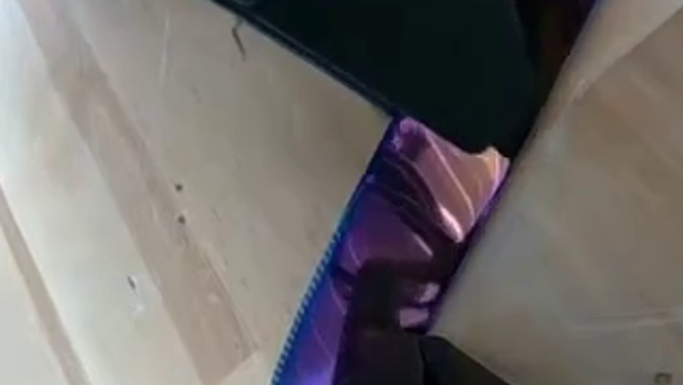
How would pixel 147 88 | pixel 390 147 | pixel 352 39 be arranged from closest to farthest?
pixel 352 39, pixel 390 147, pixel 147 88

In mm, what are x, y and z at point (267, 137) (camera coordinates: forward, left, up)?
(125, 13, 10)

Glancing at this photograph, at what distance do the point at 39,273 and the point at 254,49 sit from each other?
0.246 feet

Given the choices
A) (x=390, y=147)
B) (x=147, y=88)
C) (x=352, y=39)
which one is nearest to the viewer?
(x=352, y=39)

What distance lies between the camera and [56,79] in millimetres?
159

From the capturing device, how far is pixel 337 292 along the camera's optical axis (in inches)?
4.22

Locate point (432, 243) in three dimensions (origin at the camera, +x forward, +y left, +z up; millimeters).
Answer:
(101, -14, -8)

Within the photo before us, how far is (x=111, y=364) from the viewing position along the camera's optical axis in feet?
0.467

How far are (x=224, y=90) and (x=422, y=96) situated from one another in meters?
0.057

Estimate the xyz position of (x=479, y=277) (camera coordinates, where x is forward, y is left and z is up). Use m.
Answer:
(0.100, -0.020, -0.013)

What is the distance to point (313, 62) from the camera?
8.2 cm

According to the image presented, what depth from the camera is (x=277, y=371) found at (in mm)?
114

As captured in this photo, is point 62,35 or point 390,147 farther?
point 62,35

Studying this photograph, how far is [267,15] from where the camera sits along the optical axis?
75 mm

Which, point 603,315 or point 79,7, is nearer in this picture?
point 603,315

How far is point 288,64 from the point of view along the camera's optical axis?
0.408ft

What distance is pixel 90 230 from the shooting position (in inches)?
5.89

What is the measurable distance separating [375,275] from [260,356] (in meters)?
0.031

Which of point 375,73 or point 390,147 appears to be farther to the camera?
point 390,147

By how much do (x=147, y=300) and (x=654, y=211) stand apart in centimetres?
9.6

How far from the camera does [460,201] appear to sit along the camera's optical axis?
0.326ft

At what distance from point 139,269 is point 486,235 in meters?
0.074

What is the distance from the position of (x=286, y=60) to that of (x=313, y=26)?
0.048 meters
